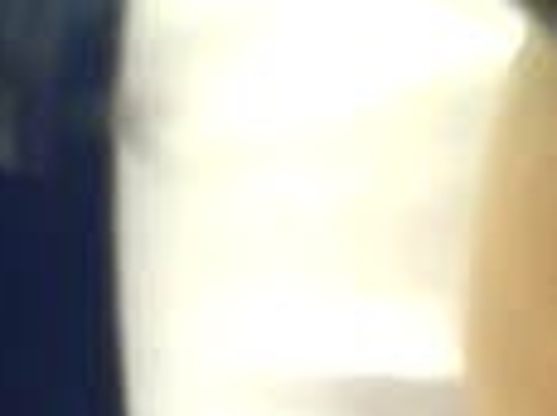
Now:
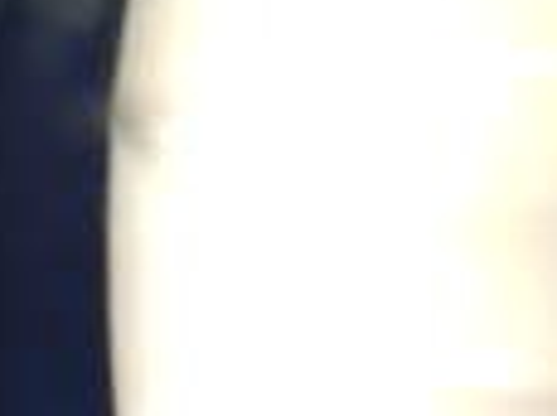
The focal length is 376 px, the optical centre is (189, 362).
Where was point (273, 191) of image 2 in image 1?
out of view
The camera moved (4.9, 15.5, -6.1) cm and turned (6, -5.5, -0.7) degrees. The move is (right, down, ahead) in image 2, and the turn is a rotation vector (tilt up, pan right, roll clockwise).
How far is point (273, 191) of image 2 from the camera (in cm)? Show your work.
In image 1: out of view, so can't triangulate
Estimated depth ≈ 14.3 cm
